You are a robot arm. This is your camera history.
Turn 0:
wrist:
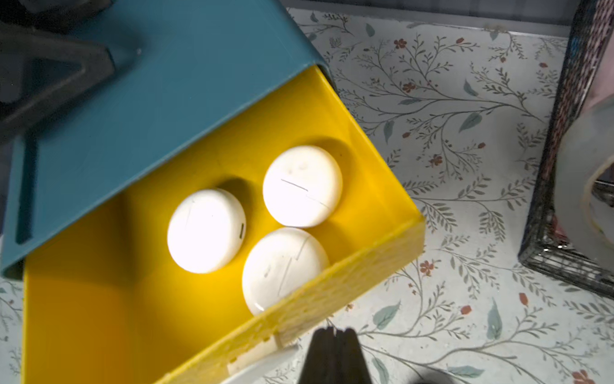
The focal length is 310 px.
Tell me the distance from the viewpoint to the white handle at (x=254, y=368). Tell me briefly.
About 13.5 cm.

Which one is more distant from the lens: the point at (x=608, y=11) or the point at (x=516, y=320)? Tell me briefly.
My answer is the point at (x=516, y=320).

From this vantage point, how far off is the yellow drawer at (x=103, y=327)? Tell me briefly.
It's about 19.8 cm away.

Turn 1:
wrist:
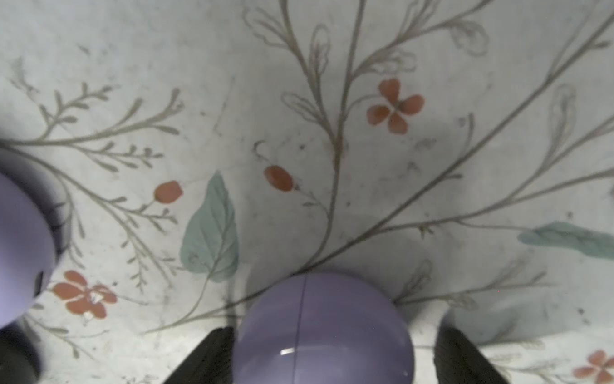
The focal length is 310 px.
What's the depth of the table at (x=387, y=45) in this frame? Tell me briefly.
It's 6.3 cm away.

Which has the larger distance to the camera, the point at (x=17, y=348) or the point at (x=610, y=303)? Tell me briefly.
It's the point at (x=17, y=348).

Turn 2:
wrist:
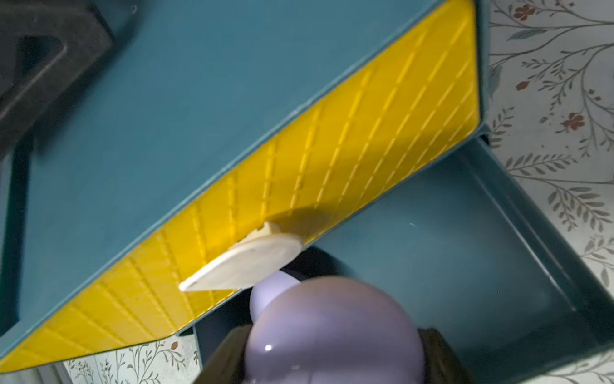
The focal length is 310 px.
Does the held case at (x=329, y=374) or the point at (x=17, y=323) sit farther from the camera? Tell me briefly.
The point at (x=17, y=323) is more distant.

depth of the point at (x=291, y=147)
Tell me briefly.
Its depth is about 7.8 cm.

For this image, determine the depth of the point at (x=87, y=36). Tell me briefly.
Roughly 11.0 cm.

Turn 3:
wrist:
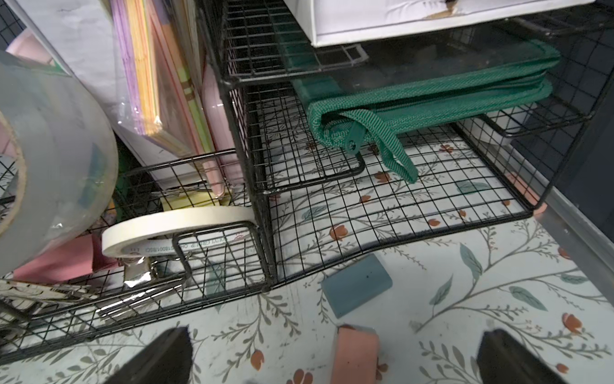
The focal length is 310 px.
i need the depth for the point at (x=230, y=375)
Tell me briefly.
The camera is 19.3 cm from the point at (x=230, y=375).

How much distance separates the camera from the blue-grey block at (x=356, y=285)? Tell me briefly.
Close to 21.1 cm.

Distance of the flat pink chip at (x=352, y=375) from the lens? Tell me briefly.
It's about 17.5 cm away.

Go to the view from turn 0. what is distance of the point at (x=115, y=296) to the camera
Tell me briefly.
Around 21.5 cm.

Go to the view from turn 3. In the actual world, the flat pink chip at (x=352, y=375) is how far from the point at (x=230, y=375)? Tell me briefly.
roughly 7.2 cm

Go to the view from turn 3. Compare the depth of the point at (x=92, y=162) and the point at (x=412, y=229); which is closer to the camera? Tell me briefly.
Looks like the point at (x=92, y=162).

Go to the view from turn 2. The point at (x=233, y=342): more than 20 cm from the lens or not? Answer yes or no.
No.

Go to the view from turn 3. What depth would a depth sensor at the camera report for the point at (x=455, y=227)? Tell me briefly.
It's roughly 23.9 cm from the lens.

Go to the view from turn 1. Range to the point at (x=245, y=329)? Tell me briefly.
It's 8.4 cm away.

